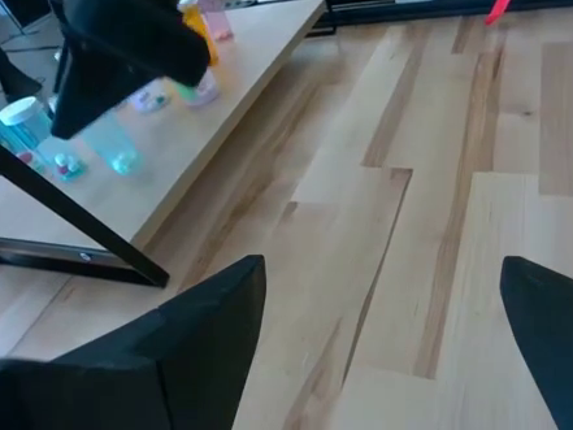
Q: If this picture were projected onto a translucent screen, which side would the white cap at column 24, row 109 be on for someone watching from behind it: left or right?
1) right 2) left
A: 1)
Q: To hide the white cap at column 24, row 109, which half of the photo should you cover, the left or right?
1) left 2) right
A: 1)
